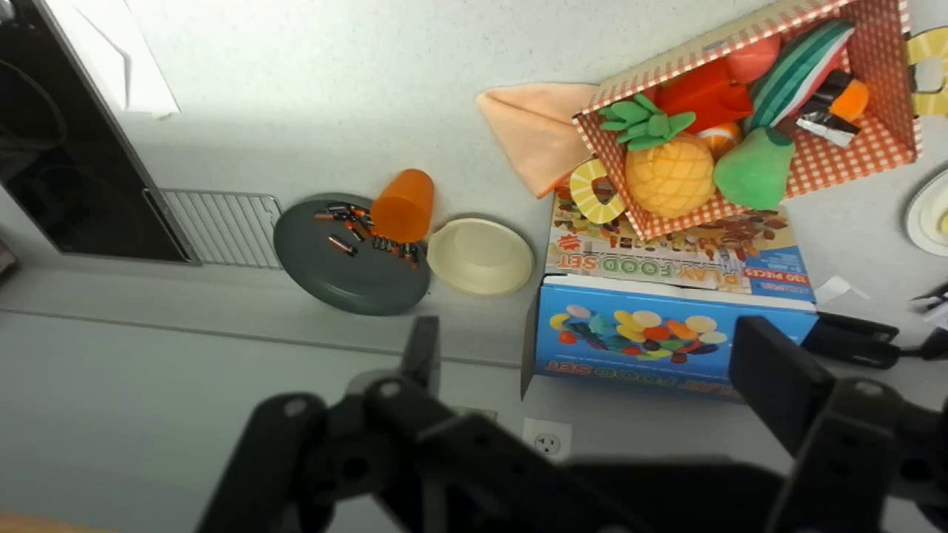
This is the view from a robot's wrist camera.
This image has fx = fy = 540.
Measure the width of the orange cup from the image. Answer in mm.
102

Camera-wise, the play food box or the bowl, which is closer?
play food box

Find the distance between the toy pineapple and the camera. Answer in mm.
546

Camera distance of the loose batteries, in mm?
850

